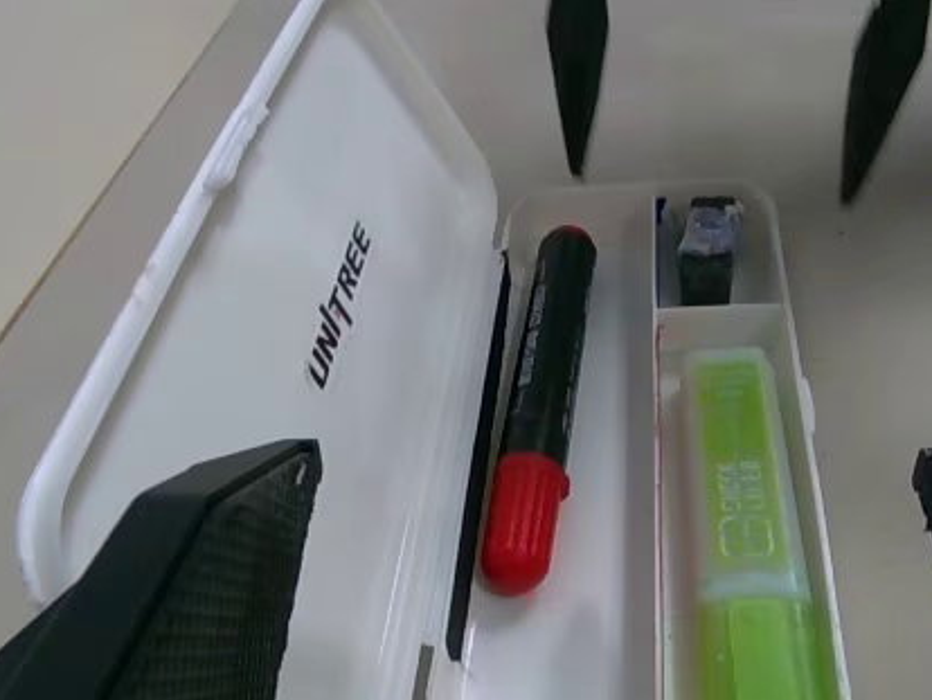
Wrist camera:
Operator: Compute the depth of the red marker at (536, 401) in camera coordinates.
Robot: Looks like 22.8 centimetres.
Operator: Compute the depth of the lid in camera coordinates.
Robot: Looks like 17.6 centimetres.
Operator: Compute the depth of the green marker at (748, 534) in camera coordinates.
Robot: Looks like 20.7 centimetres.
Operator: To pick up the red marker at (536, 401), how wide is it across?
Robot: 1.7 centimetres
